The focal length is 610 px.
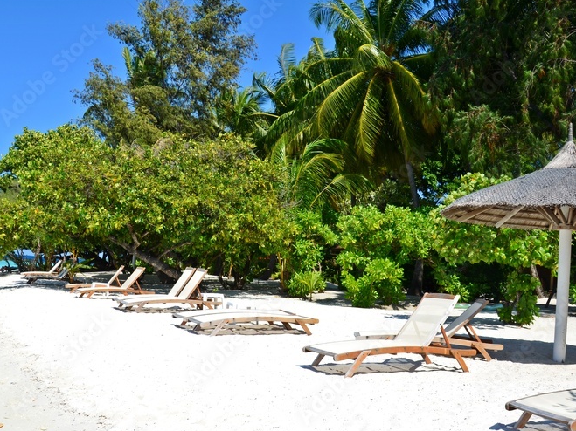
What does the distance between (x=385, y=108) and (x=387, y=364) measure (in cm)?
1511

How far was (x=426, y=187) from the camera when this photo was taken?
2499 centimetres

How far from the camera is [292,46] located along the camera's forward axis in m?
28.8

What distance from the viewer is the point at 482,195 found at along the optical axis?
7.86 meters

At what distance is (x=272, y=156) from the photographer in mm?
22350

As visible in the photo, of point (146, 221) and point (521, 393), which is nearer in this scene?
point (521, 393)

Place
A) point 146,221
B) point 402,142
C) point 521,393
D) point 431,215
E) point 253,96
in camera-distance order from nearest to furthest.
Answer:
point 521,393 < point 431,215 < point 146,221 < point 402,142 < point 253,96

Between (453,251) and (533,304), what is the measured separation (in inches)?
65.3

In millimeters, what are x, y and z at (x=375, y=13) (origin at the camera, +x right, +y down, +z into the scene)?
(3216, -7453, 22214)

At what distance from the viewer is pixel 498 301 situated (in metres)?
18.6

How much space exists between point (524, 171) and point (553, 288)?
6.62 metres

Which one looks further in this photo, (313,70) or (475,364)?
(313,70)

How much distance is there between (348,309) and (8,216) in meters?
11.7

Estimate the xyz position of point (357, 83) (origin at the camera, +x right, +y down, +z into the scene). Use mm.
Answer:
(2422, -4593, 20972)

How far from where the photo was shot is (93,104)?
99.0ft

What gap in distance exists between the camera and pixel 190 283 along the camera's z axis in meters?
13.4

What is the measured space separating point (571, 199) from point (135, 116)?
24536 millimetres

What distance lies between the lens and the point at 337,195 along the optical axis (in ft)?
68.4

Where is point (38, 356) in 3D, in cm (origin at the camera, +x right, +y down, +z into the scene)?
(-341, 193, 832)

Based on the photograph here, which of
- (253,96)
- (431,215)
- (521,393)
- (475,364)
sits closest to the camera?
(521,393)

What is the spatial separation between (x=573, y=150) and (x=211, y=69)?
23.8 m

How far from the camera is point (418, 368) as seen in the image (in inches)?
303

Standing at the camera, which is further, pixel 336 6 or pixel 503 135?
pixel 336 6
